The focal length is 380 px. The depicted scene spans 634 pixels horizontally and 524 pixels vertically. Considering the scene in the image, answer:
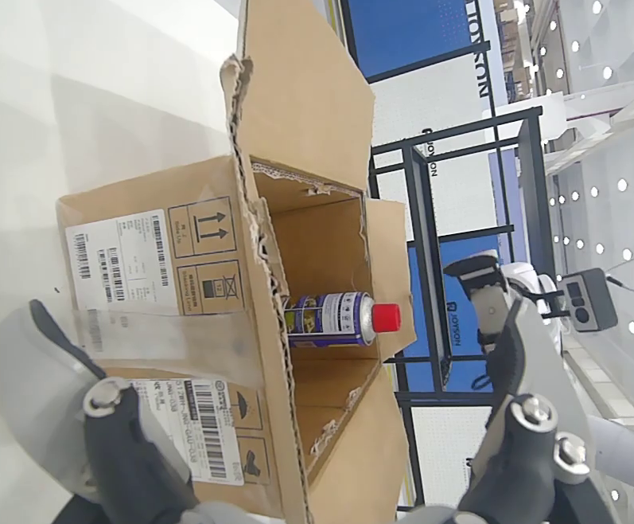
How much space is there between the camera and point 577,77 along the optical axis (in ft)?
16.042

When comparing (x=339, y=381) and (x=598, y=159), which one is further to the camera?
(x=598, y=159)

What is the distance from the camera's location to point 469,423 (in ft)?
10.006

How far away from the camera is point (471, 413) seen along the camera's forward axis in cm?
304.0

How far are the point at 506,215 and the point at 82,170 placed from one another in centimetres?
314.3

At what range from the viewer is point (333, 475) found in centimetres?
28.7

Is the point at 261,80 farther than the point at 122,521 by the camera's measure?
Yes

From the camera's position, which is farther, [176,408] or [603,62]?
[603,62]

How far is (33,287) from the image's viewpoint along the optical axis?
263mm

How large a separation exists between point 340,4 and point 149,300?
12.181ft

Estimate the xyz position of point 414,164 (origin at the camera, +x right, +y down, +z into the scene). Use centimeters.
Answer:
(29.0, -29.0, 114.6)

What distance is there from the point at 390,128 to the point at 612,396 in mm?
4912

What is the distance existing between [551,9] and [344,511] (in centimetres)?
660.9

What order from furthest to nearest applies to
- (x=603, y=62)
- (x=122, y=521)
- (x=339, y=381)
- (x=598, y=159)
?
(x=598, y=159) → (x=603, y=62) → (x=339, y=381) → (x=122, y=521)

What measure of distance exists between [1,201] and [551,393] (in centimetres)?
31.9

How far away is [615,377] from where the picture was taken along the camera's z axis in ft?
16.881

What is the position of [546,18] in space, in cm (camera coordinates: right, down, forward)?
(304.5, -324.3, 499.1)

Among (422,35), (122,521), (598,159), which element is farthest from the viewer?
(598,159)

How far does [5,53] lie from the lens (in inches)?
10.37

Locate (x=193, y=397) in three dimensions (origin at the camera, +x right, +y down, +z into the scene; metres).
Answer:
(-0.085, 0.093, 0.258)

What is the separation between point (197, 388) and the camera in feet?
0.837

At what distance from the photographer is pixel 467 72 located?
2.872 meters

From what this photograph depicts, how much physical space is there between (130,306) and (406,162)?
3.241ft
